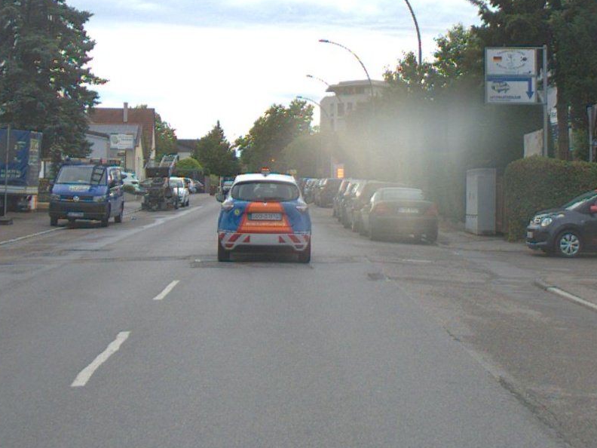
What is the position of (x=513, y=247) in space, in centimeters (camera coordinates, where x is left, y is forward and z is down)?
(-504, 2853, 52)

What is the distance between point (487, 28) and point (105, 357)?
3070cm

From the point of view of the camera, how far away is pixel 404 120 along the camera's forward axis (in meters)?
50.6

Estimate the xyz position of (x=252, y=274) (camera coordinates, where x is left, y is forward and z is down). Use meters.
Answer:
(0.72, 19.04, 0.75)

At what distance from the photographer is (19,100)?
49.7 m

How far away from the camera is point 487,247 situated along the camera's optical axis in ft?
95.0

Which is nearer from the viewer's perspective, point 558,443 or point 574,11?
point 558,443

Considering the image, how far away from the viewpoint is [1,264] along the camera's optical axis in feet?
74.0

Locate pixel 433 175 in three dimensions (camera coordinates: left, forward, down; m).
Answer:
(-4.98, 44.95, -1.72)

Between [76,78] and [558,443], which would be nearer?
[558,443]

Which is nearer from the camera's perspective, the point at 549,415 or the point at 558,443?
the point at 558,443

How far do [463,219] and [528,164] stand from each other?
9850 millimetres

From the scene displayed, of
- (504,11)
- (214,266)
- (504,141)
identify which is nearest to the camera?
(214,266)

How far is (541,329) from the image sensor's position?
12910mm

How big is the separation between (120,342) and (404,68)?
40402mm

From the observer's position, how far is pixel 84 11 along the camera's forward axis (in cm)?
5103

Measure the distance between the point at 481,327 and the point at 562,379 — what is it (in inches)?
128

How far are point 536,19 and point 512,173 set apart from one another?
9127 millimetres

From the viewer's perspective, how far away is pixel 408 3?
5065 cm

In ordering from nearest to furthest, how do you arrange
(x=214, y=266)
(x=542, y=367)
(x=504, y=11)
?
(x=542, y=367) < (x=214, y=266) < (x=504, y=11)

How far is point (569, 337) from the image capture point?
1223cm

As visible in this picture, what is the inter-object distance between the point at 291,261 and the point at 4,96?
101ft

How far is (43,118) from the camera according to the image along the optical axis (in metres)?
49.8
